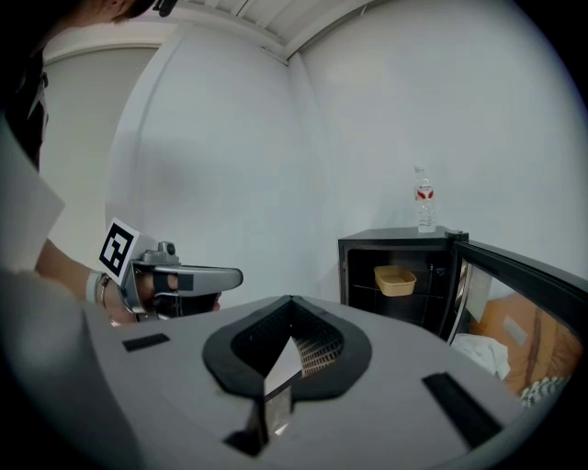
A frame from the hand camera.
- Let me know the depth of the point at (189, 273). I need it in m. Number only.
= 0.129
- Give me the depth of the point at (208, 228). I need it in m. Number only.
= 0.485
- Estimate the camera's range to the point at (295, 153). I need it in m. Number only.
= 0.811
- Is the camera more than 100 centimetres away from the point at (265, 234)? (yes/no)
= No
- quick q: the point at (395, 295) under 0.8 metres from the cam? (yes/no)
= Yes
